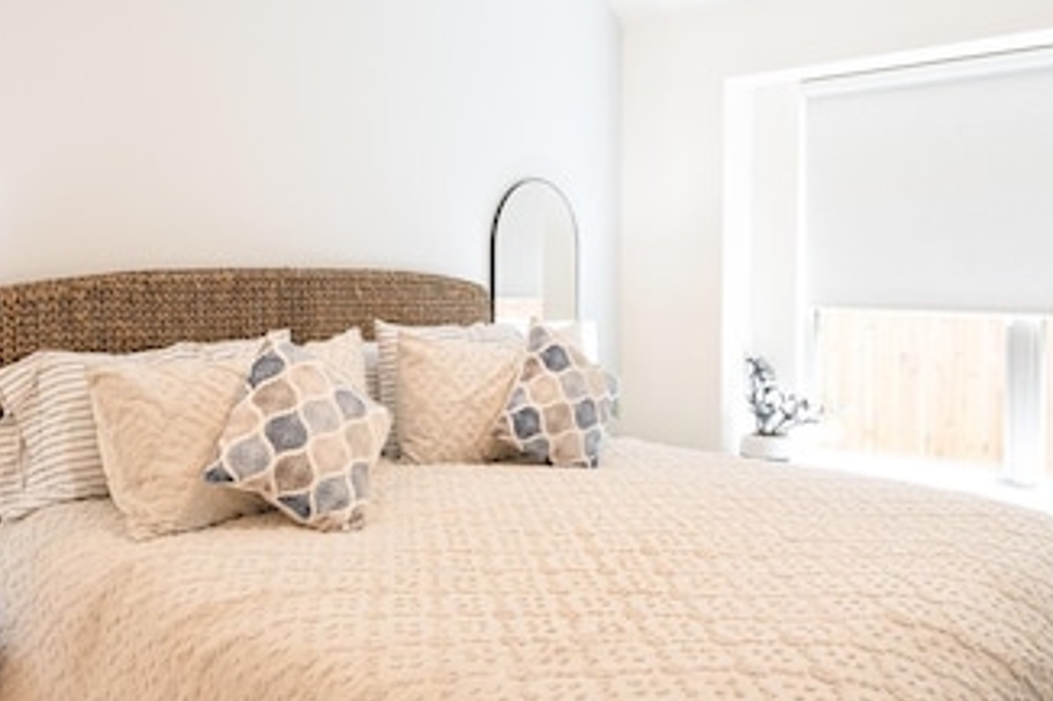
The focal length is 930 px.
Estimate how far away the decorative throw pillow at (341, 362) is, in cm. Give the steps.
Endpoints: (358, 327), (358, 393)
True size ≈ 18.7 cm
Size in the image = 393 − 327 = 66 px
Distance = focal length × true size / size in the image = 930 × 18.7 / 66 = 263.5 cm
